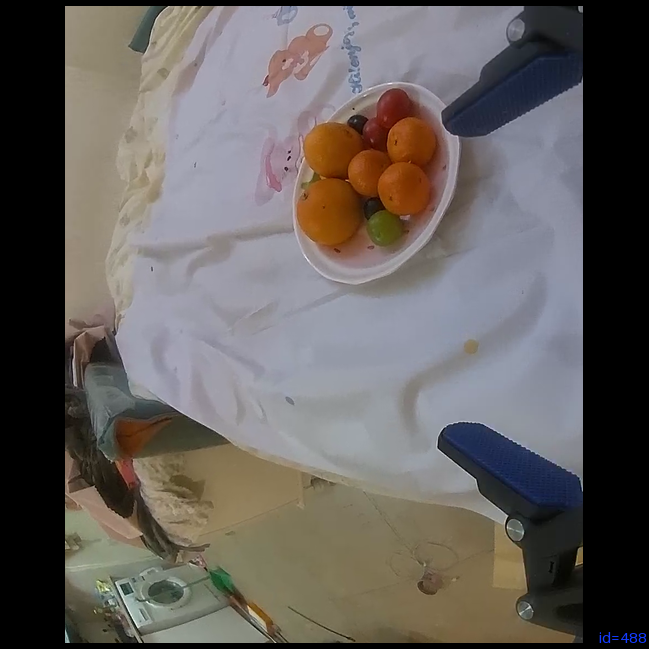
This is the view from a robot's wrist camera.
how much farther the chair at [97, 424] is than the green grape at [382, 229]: 12.6 centimeters
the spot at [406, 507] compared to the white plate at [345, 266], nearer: the white plate at [345, 266]
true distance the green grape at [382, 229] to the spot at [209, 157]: 42.8 centimeters
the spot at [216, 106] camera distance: 52.3 centimeters
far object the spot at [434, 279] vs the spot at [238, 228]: the spot at [238, 228]
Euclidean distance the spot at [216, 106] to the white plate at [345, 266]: 47.3 centimeters
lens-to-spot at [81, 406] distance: 63.3 centimeters
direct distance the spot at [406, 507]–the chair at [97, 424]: 79.0 centimeters
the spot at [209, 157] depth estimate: 53.0 centimeters
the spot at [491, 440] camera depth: 9.3 centimeters
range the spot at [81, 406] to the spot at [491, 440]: 84.1 centimeters
